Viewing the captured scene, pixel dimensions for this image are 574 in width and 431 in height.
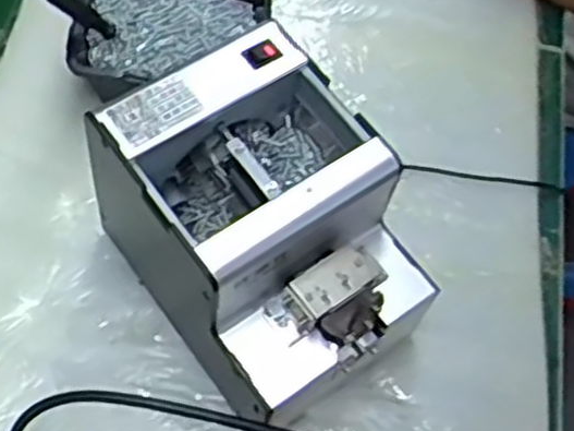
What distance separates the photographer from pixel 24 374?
0.514 metres

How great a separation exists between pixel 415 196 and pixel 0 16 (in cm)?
35.6

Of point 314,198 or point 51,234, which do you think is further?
point 51,234

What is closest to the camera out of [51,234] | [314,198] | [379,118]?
[314,198]

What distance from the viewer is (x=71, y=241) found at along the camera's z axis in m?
0.566

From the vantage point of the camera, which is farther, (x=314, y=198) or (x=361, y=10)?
(x=361, y=10)

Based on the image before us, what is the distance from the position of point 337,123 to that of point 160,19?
18.5cm

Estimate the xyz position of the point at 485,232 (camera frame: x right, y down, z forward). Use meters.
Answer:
(0.142, 0.012, 0.600)

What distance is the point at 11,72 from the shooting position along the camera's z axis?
0.623 m

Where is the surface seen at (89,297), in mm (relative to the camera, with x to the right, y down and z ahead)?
(-131, 54, 550)

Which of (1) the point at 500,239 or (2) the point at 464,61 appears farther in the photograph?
(2) the point at 464,61

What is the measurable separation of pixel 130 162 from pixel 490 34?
39.1cm

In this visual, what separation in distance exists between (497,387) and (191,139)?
0.261 m

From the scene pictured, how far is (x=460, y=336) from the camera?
563mm

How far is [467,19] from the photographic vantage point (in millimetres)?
710

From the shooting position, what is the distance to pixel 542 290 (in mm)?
590

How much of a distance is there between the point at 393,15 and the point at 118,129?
35.2 cm

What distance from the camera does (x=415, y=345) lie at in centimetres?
55.1

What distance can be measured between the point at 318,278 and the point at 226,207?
3.77 inches

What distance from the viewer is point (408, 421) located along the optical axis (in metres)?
0.527

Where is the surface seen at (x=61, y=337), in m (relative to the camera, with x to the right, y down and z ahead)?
(-0.145, 0.079, 0.534)

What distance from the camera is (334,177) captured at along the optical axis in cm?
43.8

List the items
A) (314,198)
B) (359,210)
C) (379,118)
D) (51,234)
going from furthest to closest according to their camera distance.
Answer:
(379,118), (51,234), (359,210), (314,198)
